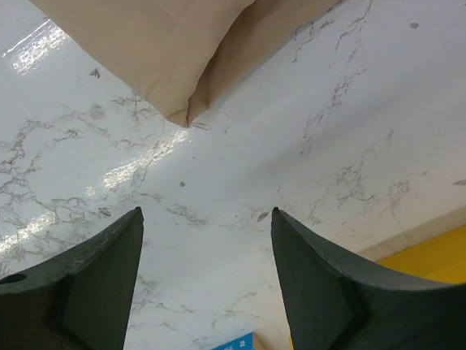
Q1. Is the glare near <33, 47> sitting left or right of the fingertips?
(1) right (2) left
A1. (2)

Q2. Guess how far the glare near <33, 47> is from the lens.
(1) 1 inch (2) 10 inches (3) 3 inches (4) 5 inches
A2. (2)

